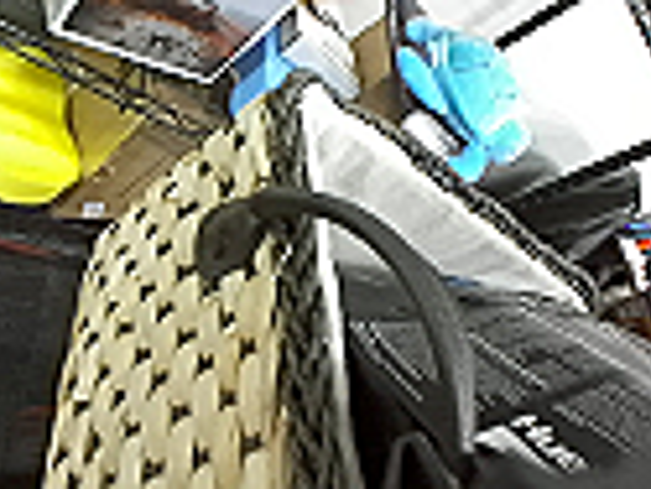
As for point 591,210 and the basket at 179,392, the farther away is point 591,210.
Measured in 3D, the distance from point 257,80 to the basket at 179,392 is 441 mm.
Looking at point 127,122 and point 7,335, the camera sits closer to point 127,122.
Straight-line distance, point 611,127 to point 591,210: 403 mm.
